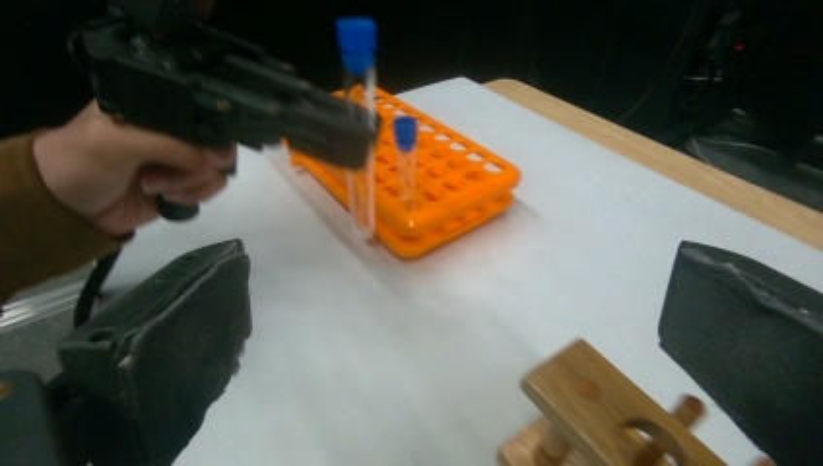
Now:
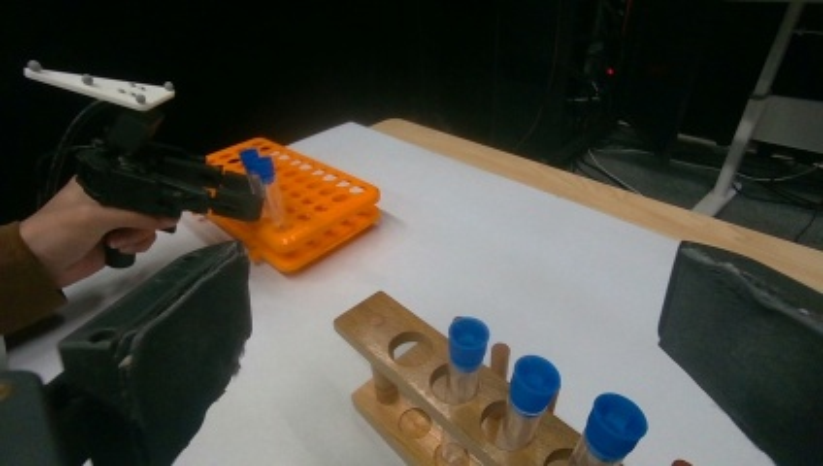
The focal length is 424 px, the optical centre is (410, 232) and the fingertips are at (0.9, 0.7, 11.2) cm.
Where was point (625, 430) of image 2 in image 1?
out of view
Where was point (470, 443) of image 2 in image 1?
out of view
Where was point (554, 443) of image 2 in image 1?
out of view
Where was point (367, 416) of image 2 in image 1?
out of view
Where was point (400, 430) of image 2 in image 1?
out of view
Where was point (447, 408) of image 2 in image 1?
out of view
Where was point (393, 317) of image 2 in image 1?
[609, 388]
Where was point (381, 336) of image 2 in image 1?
[599, 419]
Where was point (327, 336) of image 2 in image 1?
[454, 351]
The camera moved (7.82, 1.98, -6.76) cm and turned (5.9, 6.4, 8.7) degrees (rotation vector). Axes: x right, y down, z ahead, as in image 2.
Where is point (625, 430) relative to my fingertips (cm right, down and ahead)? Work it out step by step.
Match in image 1: out of view, so can't triangulate
Depth by eye ~ 13.5 cm
Right of the camera = (x - centre x) * depth / focal length = (625 - 410) * 13.5 / 424 = 6.8 cm
Down from the camera = (y - centre y) * depth / focal length = (430 - 232) * 13.5 / 424 = 6.3 cm
Offset = (right, down, depth) - fingertips = (6.8, 6.3, 13.5) - (0.9, 0.7, 11.2) = (5.9, 5.6, 2.3) cm
Would the fingertips close on that exact spot? no
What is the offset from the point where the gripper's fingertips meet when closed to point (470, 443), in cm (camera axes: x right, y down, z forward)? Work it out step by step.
Match in image 1: out of view, so can't triangulate
Depth by eye ~ 17.3 cm
Right of the camera = (x - centre x) * depth / focal length = (470 - 410) * 17.3 / 424 = 2.4 cm
Down from the camera = (y - centre y) * depth / focal length = (443 - 232) * 17.3 / 424 = 8.6 cm
Offset = (right, down, depth) - fingertips = (2.4, 8.6, 17.3) - (0.9, 0.7, 11.2) = (1.5, 7.9, 6.1) cm
Would the fingertips close on that exact spot? no
